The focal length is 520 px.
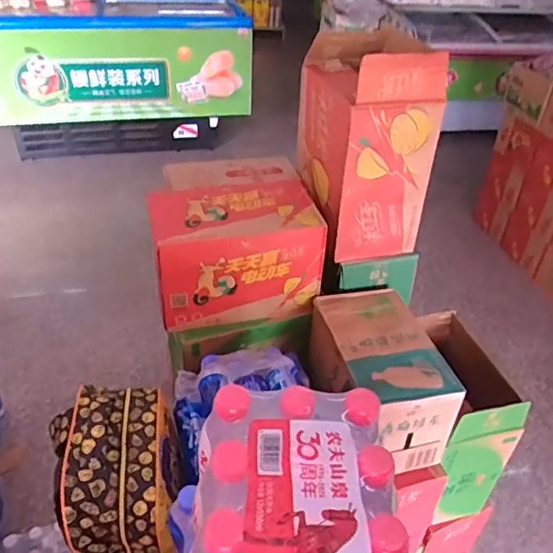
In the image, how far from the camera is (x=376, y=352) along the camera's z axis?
40.04 inches

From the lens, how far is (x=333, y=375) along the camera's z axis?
3.580 feet

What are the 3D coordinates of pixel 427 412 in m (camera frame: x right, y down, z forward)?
(0.276, 0.249, 0.958)

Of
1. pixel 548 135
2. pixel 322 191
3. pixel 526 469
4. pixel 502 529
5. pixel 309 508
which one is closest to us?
pixel 309 508

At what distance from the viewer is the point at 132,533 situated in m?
0.798

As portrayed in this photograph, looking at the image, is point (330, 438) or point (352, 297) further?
point (352, 297)

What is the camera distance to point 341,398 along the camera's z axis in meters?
0.500

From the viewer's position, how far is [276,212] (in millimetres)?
1061

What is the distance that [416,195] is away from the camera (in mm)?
1096

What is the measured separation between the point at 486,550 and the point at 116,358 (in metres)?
1.444

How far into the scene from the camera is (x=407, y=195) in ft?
3.597

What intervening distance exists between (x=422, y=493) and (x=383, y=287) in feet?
1.491

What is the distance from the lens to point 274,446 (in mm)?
445

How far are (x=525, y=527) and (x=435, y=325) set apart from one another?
0.861 metres

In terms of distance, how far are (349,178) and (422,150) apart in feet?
0.508

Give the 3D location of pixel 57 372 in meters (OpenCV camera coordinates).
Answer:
(-0.850, 0.374, 2.034)

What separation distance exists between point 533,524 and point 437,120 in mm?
1457

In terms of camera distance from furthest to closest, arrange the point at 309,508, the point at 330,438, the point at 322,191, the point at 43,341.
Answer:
1. the point at 43,341
2. the point at 322,191
3. the point at 330,438
4. the point at 309,508

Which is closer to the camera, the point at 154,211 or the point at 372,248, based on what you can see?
the point at 154,211

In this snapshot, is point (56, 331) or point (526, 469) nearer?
point (526, 469)

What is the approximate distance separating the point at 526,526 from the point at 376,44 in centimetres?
157.0

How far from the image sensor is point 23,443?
1774mm

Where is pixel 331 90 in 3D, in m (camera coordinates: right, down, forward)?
(0.107, -0.362, 1.020)
